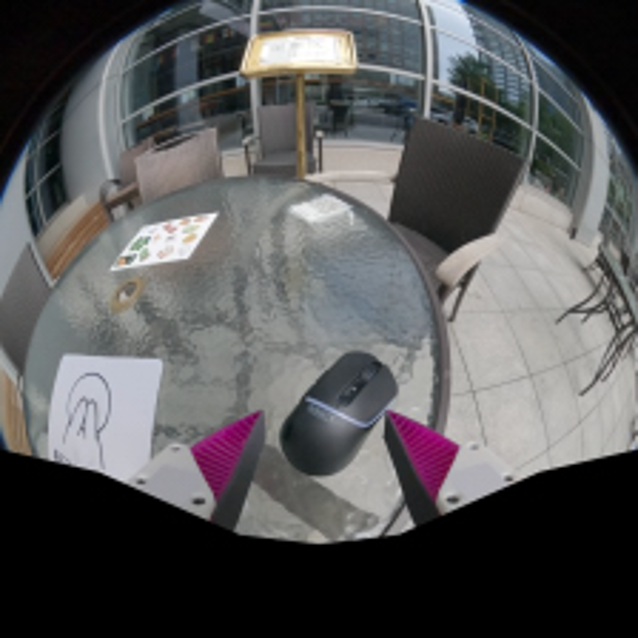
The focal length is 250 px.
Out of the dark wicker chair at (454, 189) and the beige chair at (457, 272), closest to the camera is the beige chair.
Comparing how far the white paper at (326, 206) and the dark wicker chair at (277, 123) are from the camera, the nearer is the white paper.
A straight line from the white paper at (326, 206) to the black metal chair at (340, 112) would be 2646 mm long.
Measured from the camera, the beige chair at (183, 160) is 956 mm away.
